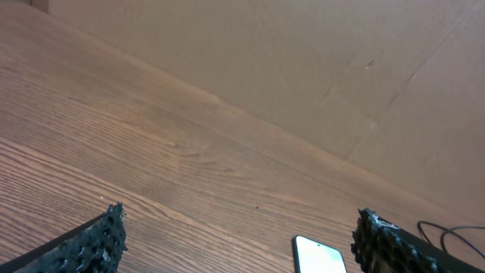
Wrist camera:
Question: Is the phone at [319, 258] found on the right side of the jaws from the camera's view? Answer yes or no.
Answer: yes

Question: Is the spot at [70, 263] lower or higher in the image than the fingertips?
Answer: lower

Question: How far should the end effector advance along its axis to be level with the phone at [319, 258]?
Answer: 147 millimeters

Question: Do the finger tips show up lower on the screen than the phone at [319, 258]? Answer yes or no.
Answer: no

